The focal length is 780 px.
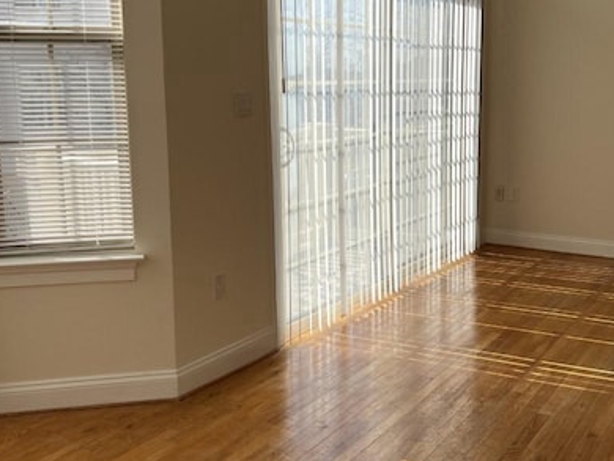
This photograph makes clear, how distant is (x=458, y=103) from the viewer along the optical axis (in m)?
5.41

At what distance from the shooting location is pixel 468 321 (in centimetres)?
433

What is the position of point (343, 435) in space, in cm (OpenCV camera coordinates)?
(15, 79, 306)

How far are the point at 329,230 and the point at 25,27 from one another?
5.93 feet

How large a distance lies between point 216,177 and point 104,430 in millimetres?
1135

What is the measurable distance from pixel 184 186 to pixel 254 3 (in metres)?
0.93

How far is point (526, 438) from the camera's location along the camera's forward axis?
297cm

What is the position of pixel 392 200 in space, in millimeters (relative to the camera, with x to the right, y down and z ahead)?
(528, -183, 4736)

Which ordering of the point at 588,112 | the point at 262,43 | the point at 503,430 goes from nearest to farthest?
the point at 503,430
the point at 262,43
the point at 588,112

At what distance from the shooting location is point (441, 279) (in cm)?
520

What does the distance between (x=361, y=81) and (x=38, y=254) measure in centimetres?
194

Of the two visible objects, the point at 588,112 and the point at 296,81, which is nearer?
the point at 296,81

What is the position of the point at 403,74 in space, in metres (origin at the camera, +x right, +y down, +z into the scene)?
(0.60, -0.96, 4.72)

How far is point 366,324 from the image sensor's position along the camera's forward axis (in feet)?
14.2

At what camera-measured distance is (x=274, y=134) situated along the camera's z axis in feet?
12.4

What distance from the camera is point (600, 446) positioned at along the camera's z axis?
2.88 metres

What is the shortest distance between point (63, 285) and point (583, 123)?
3930 mm

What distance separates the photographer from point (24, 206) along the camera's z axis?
3.27 m

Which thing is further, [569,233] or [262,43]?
[569,233]

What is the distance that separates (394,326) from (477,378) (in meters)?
0.81

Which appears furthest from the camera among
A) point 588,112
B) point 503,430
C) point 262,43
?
point 588,112

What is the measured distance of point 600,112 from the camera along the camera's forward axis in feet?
18.0

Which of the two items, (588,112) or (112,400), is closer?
(112,400)
